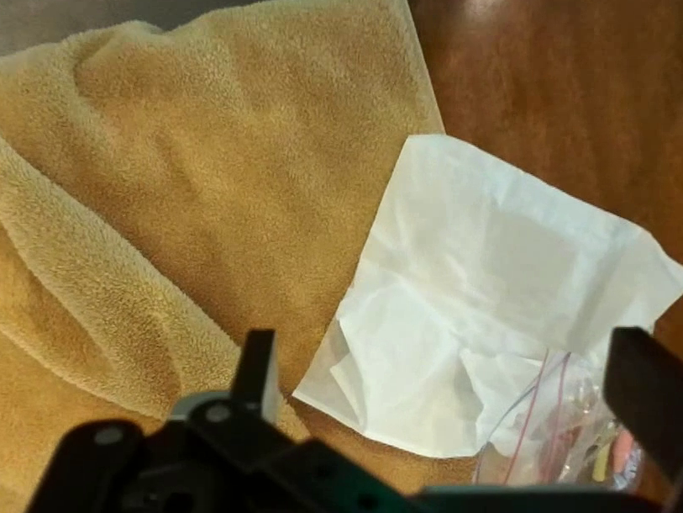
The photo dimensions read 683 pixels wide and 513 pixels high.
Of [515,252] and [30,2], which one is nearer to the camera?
[515,252]

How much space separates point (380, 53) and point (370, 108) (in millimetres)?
34

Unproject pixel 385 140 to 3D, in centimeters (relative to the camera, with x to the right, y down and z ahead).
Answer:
(2.8, -7.5, 39.7)

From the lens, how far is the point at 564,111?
1.292ft

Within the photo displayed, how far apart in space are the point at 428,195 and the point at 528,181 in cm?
6.3

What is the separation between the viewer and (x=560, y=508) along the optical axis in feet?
0.304

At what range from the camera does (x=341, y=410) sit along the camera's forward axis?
15.66 inches

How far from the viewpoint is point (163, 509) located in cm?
11.1

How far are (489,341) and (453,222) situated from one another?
0.079m

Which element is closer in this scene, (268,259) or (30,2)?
(268,259)

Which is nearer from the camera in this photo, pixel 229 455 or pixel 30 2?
pixel 229 455

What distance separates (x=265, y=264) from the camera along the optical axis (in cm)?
41.4

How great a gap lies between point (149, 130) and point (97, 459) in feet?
1.107

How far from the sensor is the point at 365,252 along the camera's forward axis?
407mm

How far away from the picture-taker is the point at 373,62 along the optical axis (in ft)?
1.280

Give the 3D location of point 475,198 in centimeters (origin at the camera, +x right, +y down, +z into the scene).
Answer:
(8.4, -3.7, 39.1)

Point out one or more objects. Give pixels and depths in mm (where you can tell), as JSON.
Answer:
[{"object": "orange towel", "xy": [258, 172], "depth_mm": 405}, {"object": "clear plastic bag", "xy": [565, 446]}, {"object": "tabletop", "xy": [585, 71], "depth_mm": 391}, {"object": "white cloth", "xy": [459, 289], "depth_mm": 398}]

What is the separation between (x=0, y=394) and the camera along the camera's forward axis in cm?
43.1
